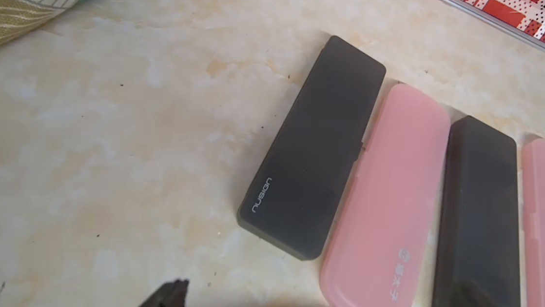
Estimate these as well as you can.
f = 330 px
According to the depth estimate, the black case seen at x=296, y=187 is 25.7 centimeters from the camera.
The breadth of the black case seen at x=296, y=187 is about 6.7 centimeters.
